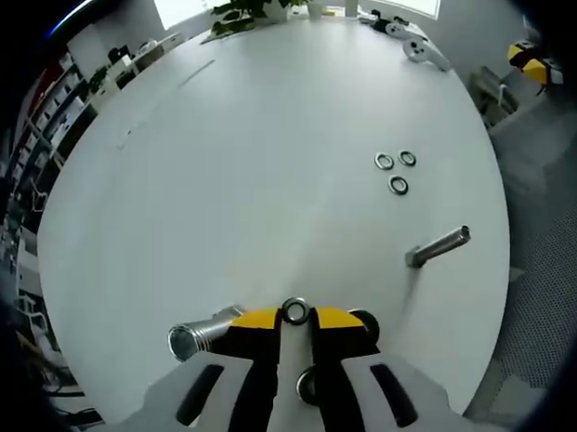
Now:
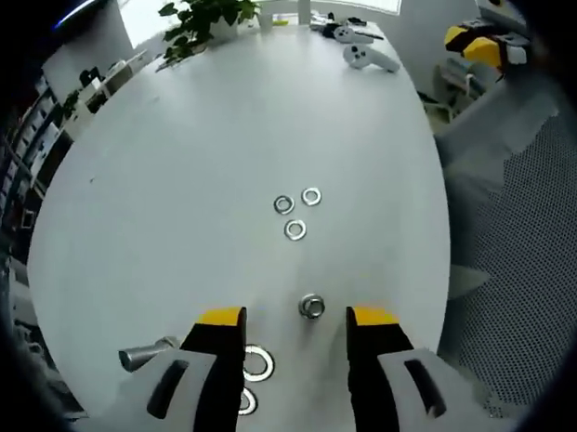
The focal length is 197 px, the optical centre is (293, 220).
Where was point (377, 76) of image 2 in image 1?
[431, 72]
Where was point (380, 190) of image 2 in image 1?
[458, 166]
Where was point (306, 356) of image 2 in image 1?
[410, 320]
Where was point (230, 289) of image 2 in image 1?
[334, 242]
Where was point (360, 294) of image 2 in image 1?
[454, 254]
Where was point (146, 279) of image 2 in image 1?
[206, 231]
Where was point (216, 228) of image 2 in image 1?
[312, 174]
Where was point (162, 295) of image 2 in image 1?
[230, 252]
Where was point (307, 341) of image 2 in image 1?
[412, 302]
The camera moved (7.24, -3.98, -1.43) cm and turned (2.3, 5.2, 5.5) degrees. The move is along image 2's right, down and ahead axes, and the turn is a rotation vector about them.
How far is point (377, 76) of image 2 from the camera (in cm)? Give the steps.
Same point in image 1: (431, 72)
Lens distortion: too large to triangulate
Depth by eye ≈ 30.4 cm
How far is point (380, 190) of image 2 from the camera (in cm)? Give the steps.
Same point in image 1: (458, 166)
Lens distortion: too large to triangulate
Depth by eye ≈ 18.9 cm
